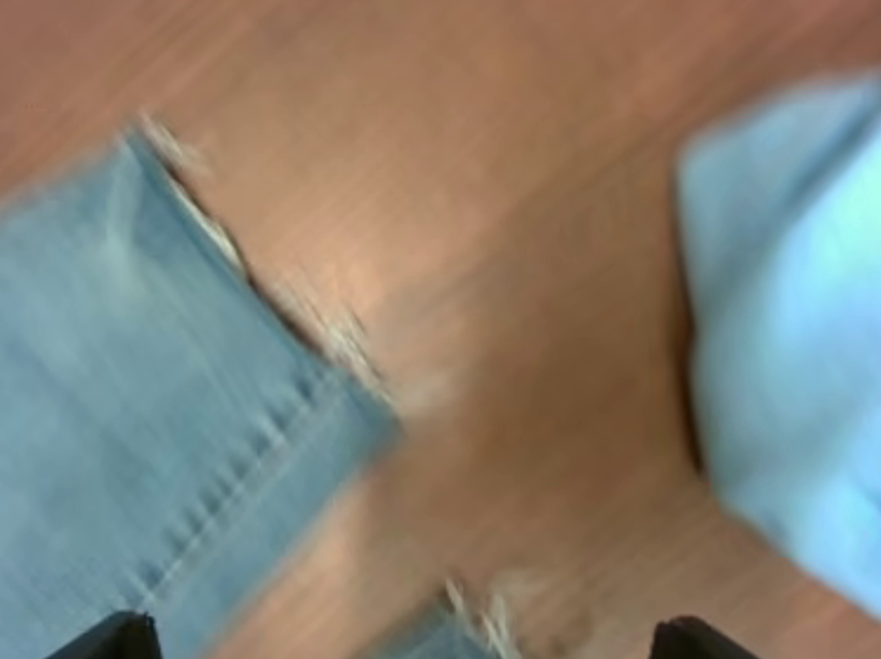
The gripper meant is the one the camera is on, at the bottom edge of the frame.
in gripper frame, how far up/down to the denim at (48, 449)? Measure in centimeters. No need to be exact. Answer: 5 down
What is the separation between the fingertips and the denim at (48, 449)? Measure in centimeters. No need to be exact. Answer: 18
